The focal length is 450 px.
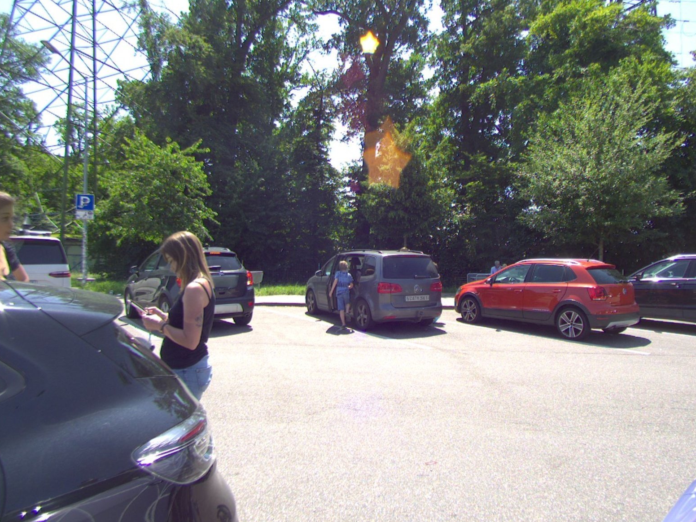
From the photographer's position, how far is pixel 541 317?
8.77m

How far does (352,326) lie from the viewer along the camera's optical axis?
375 inches

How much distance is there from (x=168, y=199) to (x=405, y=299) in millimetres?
12767

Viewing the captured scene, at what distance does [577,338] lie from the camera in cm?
815

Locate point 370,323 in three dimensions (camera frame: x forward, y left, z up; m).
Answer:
(9.00, -0.47, -1.22)

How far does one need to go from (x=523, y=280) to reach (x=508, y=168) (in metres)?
17.4

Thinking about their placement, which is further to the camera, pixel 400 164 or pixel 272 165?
pixel 272 165

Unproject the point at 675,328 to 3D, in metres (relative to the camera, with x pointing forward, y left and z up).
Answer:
(9.36, -6.94, -1.38)

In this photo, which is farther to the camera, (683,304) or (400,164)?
(400,164)

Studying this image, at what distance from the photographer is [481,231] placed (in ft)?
80.1

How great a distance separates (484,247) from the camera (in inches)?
958

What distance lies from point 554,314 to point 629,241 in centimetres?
1555

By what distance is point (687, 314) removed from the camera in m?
9.12

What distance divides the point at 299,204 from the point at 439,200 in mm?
12124

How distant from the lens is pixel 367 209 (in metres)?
19.0

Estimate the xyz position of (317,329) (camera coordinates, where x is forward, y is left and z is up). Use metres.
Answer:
(9.05, 0.61, -1.33)

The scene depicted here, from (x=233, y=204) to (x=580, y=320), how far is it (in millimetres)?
20690

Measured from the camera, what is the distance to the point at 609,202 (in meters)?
16.5

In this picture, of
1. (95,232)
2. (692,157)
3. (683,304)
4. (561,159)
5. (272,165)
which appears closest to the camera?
(683,304)

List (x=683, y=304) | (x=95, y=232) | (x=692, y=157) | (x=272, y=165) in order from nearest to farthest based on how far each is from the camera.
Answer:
(x=683, y=304)
(x=692, y=157)
(x=272, y=165)
(x=95, y=232)

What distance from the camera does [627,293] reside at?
8.15 meters

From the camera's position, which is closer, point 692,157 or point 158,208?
point 158,208

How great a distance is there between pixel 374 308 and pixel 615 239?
17.7 metres
